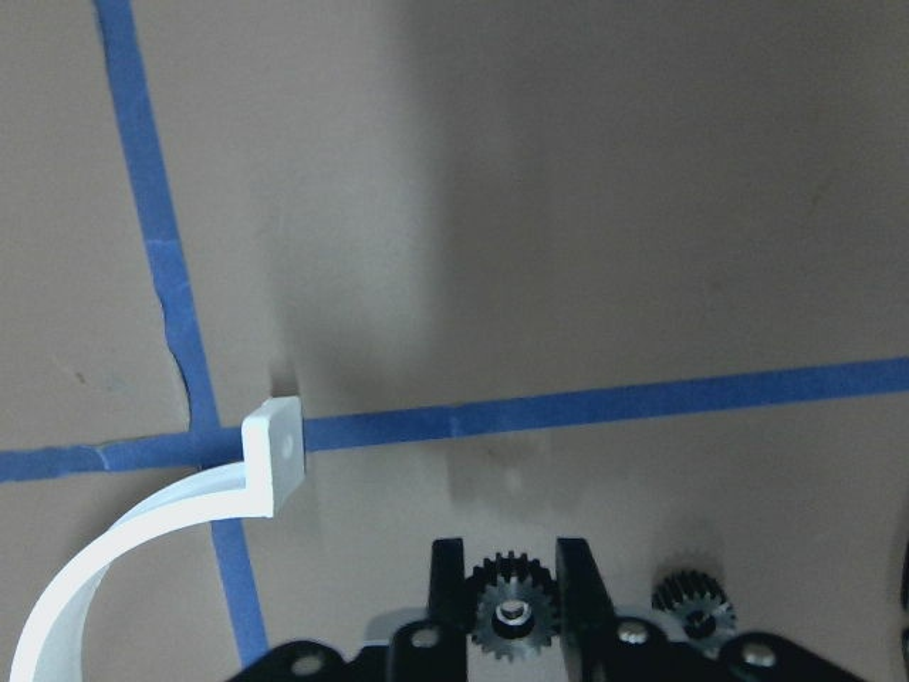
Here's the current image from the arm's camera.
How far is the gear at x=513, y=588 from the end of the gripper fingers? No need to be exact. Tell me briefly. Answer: Something like 2 centimeters.
